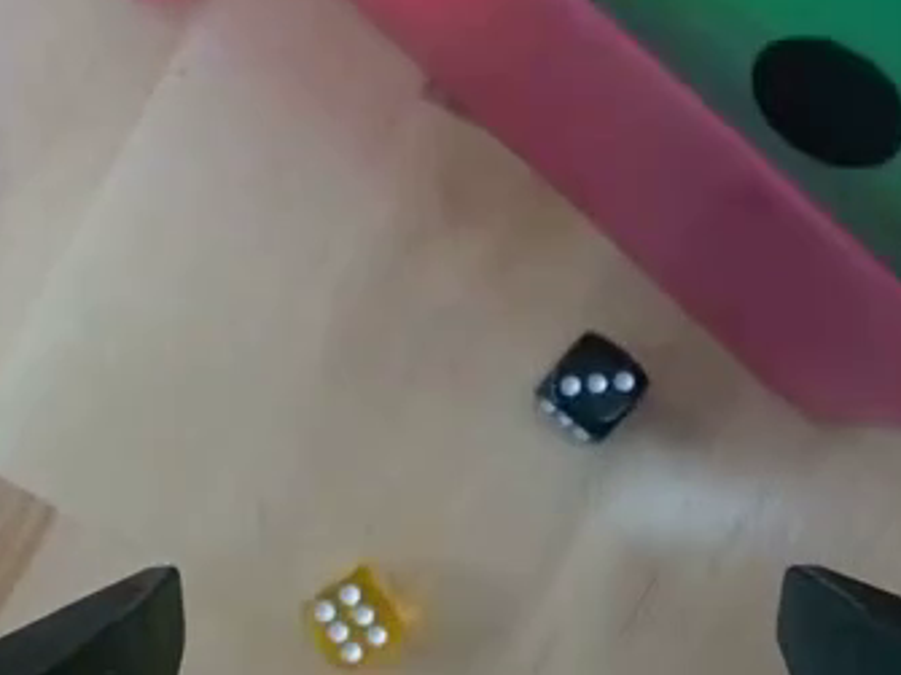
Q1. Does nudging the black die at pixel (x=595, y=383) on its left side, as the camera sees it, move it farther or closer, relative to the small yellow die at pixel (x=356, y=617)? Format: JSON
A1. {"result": "farther"}

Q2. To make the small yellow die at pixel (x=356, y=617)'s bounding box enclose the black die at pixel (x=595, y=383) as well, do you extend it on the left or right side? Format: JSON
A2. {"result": "right"}

